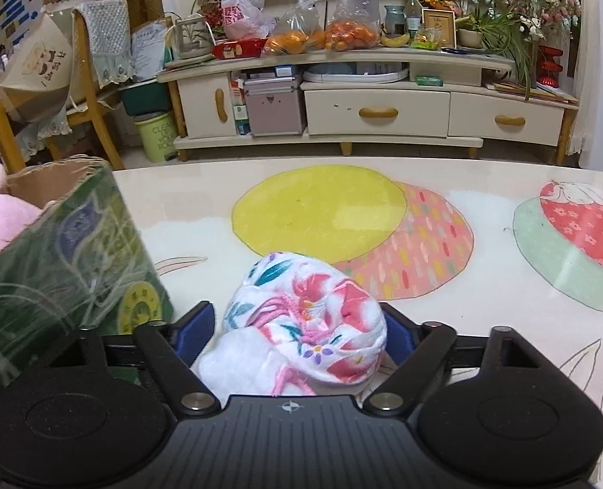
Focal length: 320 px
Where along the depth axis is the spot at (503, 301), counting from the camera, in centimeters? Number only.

14.1

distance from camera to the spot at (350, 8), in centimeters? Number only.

88.0

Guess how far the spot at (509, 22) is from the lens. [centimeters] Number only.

82.5

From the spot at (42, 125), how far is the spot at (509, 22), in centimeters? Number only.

203.1

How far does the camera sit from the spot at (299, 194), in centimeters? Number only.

23.7

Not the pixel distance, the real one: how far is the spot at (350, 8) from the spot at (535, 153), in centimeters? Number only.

98.0

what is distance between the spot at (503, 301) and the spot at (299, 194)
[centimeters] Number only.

15.8

